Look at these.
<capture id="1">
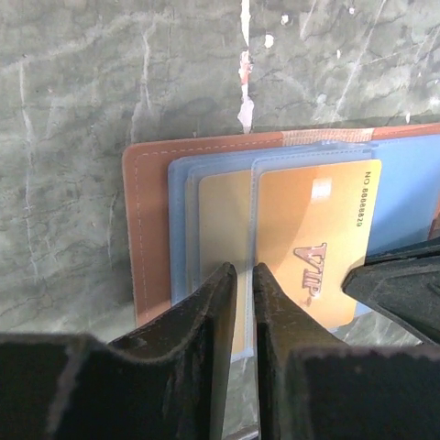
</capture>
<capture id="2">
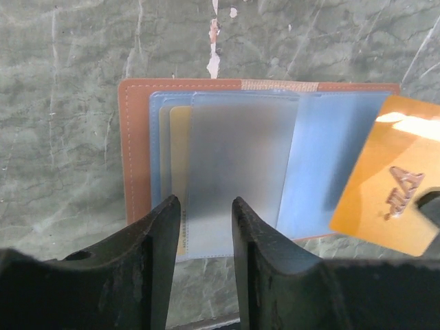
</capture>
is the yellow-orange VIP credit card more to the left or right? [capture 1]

Right.

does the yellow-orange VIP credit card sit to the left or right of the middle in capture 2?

Right.

